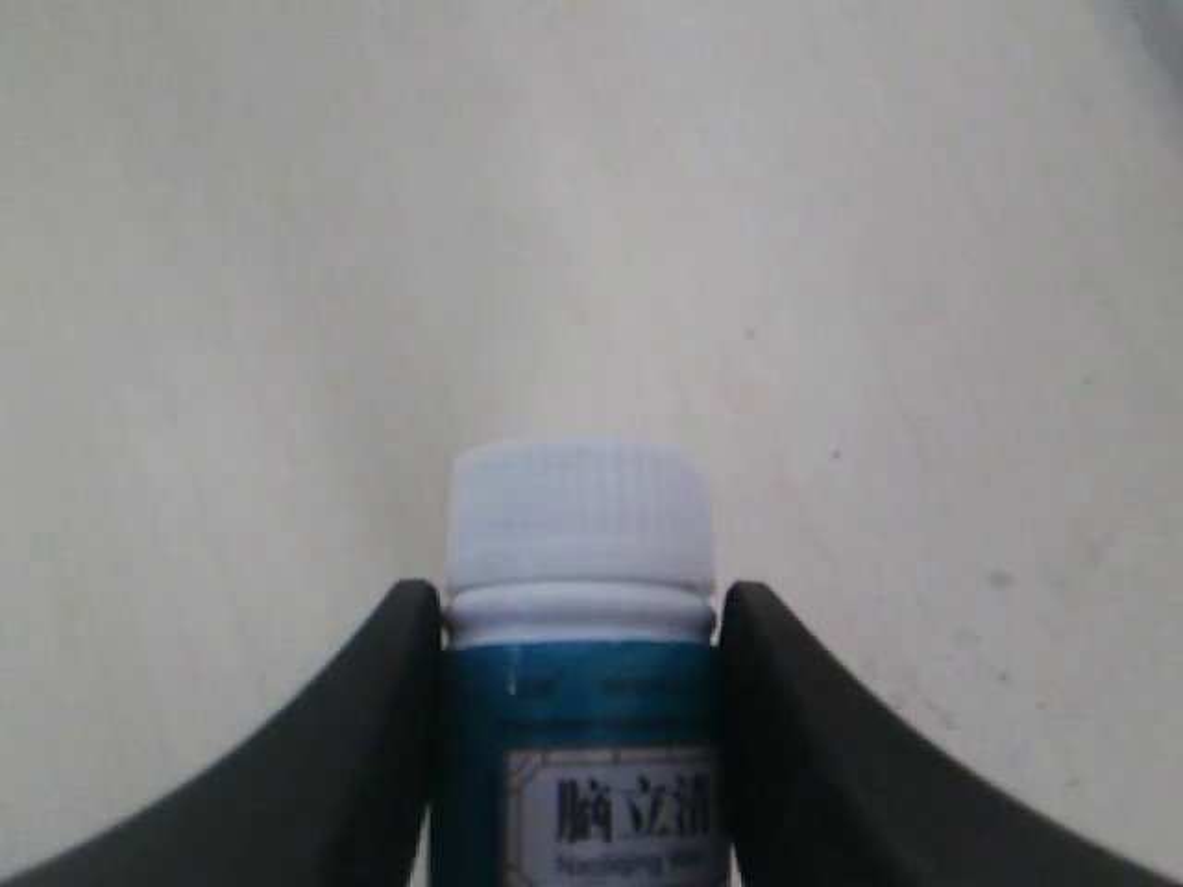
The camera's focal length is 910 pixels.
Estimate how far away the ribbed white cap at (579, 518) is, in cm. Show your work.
Physical span ~ 1.7 cm
Edges: (579, 578), (580, 437)
Span in pixels = sqrt((580 - 579)**2 + (578 - 437)**2) = 141 px
Depth = focal length * physical span / span in pixels = 910 * 1.7 / 141 = 11.0 cm
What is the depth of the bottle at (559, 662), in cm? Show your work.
Physical span ~ 3.0 cm
Edges: (446, 662), (716, 662)
Span in pixels = 716 - 446 = 270 px
Depth = focal length * physical span / span in pixels = 910 * 3.0 / 270 = 10.1 cm
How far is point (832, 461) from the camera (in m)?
0.179
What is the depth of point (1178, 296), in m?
0.200
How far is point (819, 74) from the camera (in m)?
0.212
